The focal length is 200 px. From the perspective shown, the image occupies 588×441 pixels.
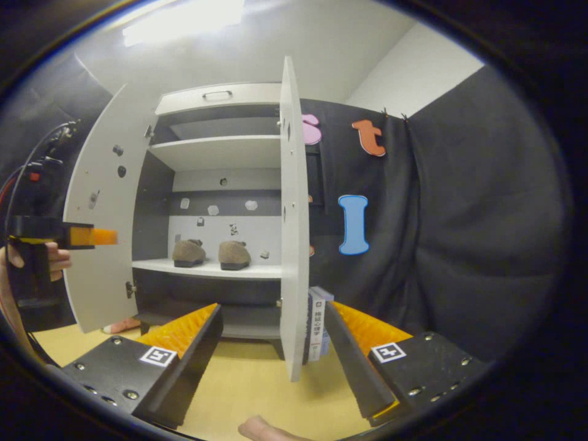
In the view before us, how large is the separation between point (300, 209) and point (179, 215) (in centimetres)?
70.7

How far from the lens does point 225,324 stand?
47.5cm

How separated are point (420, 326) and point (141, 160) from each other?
5.216 feet

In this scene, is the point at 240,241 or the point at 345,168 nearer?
the point at 240,241

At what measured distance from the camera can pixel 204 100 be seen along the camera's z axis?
1.787 ft

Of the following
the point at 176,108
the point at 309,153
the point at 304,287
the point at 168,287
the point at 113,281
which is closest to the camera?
the point at 304,287

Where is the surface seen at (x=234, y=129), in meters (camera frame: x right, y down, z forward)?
(-0.243, -0.448, 0.733)

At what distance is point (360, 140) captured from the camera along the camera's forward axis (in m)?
0.97

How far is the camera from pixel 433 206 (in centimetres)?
85.9

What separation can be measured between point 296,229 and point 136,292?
1.940 ft

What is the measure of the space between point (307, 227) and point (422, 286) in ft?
3.33

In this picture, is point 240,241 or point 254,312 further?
point 240,241

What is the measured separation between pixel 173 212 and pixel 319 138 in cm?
82.9

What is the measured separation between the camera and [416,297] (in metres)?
0.90

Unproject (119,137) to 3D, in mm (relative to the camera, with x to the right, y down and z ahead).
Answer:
(-471, -272, 328)

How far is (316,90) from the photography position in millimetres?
1821

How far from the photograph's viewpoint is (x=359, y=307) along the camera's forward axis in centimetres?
89.3

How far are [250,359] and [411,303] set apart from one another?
3.134 feet

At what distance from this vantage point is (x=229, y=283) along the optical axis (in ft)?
2.34

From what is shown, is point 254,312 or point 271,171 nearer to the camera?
point 254,312

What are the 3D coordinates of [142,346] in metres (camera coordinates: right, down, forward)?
(-0.071, 0.071, 0.053)

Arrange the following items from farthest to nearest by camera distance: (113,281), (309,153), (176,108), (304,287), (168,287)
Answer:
(309,153)
(168,287)
(176,108)
(113,281)
(304,287)

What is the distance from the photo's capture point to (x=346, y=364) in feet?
0.26
